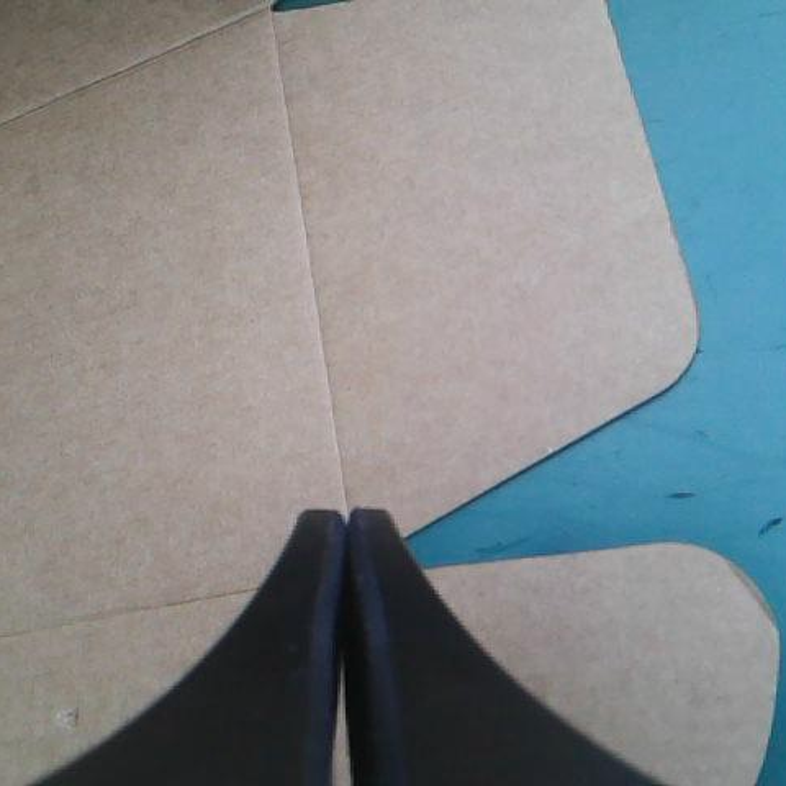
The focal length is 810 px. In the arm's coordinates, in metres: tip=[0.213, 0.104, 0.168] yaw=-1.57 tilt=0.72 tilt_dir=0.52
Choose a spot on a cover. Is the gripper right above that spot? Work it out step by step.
Cover: at (649, 303)
Spot straight below the gripper: (481, 567)
Offset right in the image: about 0.043 m
Offset up in the image: about 0.065 m
Image right, in the arm's axes = (cos(yaw), sin(yaw)) = (cos(-1.57), sin(-1.57)) = (0.001, -1.000)
Image up, in the arm's axes = (-sin(yaw), cos(yaw)) = (1.000, 0.001)
Move = offset right * image right + offset up * image up = 0.043 * (0.001, -1.000) + 0.065 * (1.000, 0.001) = (0.065, -0.043) m
Target = tip + move = (0.213, 0.104) + (0.065, -0.043) = (0.278, 0.061) m
Distance to move = sqrt(0.065^2 + (-0.043)^2) = 0.078 m
Lined up (within 0.02 m)? 0.078 >= 0.02, so no
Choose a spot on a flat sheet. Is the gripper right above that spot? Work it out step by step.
Flat sheet: at (59, 328)
Spot straight below the gripper: (481, 567)
Offset right in the image: about -0.143 m
Offset up in the image: about 0.075 m
Image right, in the arm's axes = (cos(yaw), sin(yaw)) = (cos(-1.57), sin(-1.57)) = (0.001, -1.000)
Image up, in the arm's axes = (-sin(yaw), cos(yaw)) = (1.000, 0.001)
Move = offset right * image right + offset up * image up = -0.143 * (0.001, -1.000) + 0.075 * (1.000, 0.001) = (0.075, 0.143) m
Target = tip + move = (0.213, 0.104) + (0.075, 0.143) = (0.288, 0.247) m
Distance to move = sqrt(0.075^2 + 0.143^2) = 0.161 m
Lined up (within 0.02 m)? 0.161 >= 0.02, so no
